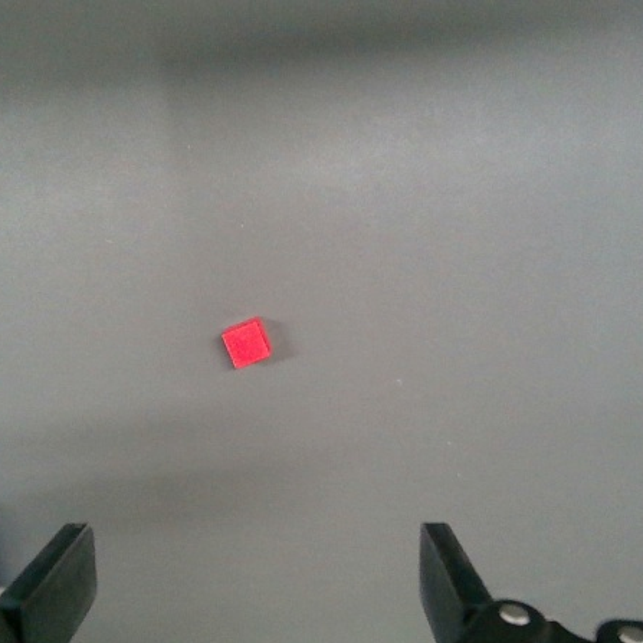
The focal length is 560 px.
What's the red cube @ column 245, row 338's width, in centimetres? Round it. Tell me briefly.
Width-wise, the red cube @ column 245, row 338 comes in at 4 cm.
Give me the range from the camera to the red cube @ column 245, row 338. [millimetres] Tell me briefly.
The estimated depth of the red cube @ column 245, row 338 from the camera is 554 mm.
